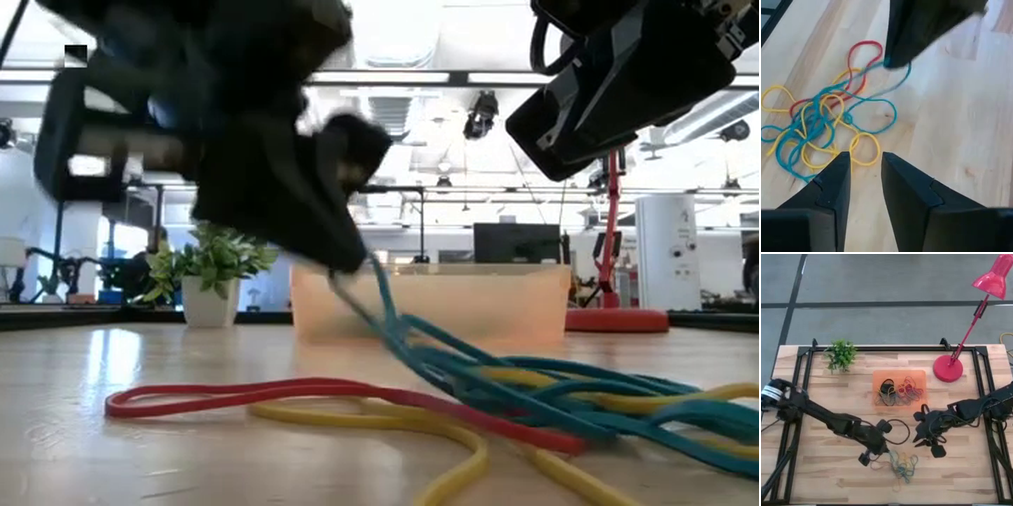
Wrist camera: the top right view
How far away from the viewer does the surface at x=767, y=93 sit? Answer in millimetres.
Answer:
The surface at x=767, y=93 sits about 257mm away.
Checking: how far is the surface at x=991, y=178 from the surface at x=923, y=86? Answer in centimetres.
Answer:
About 11.0cm.
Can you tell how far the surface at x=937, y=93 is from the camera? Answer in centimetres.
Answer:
About 25.2cm from the camera.
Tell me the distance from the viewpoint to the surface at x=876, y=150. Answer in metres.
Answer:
I'd say 0.225m.
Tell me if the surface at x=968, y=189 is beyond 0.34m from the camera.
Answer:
No
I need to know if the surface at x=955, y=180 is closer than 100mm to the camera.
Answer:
No
